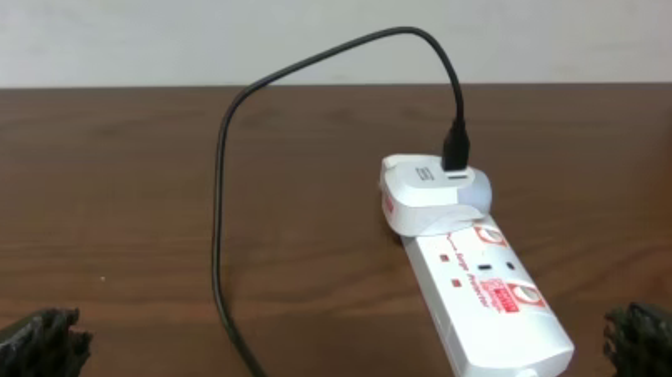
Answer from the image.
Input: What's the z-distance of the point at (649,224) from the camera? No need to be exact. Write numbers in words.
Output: four hundred eight millimetres
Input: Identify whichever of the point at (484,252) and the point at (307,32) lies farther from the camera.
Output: the point at (307,32)
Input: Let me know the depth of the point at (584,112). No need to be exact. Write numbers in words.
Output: five hundred sixty-five millimetres
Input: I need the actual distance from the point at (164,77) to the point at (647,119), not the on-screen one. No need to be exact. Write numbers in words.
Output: five hundred nineteen millimetres
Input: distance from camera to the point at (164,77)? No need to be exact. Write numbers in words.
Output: five hundred ninety-four millimetres
